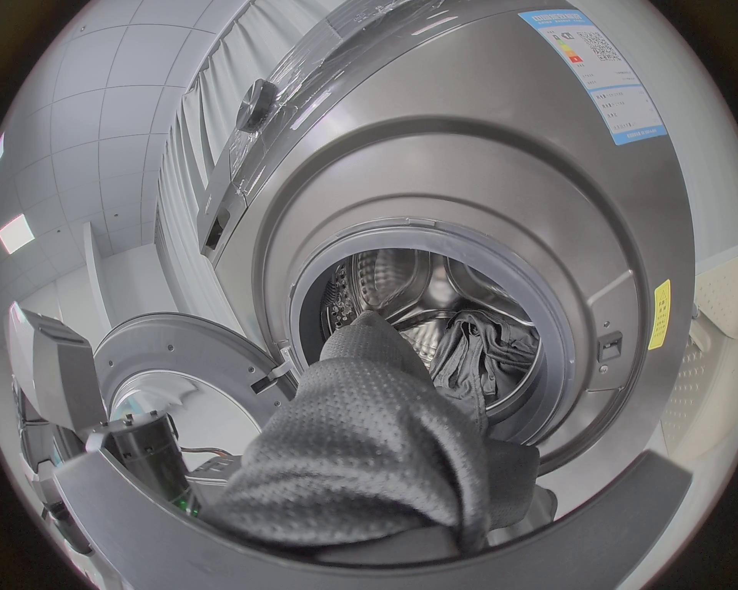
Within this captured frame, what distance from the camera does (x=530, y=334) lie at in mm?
244

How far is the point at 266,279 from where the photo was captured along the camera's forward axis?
24.9 centimetres

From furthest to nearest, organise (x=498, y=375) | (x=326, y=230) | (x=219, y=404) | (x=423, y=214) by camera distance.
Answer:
(x=498, y=375), (x=219, y=404), (x=326, y=230), (x=423, y=214)

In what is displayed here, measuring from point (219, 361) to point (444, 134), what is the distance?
35.7 cm

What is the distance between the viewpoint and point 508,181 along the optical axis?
0.10 metres

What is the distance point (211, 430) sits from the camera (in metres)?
0.22

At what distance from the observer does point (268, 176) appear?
0.563 feet

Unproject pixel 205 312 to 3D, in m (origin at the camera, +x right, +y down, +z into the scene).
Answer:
(-1.389, 0.154, 1.398)

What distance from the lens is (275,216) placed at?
0.636 feet

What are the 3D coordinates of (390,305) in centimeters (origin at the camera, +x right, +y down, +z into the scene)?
(5.4, 2.8, 51.1)

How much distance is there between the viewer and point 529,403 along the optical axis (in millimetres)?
171

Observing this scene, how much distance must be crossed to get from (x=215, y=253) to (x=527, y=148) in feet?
1.39

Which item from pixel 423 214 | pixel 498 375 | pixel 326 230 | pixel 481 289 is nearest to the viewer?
pixel 423 214

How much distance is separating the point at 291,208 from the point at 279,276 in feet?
0.29

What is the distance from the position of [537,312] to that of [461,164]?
11.0cm

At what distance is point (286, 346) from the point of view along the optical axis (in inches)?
11.66

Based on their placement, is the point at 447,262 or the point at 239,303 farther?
the point at 447,262

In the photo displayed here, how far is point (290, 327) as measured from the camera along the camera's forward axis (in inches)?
9.90

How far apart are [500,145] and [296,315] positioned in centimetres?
25.0

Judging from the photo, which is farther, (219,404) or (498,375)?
(498,375)

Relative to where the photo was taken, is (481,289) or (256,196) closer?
(256,196)

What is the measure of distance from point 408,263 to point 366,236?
0.987 ft

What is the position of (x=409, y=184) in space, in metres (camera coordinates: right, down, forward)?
(0.028, -0.078, 0.128)
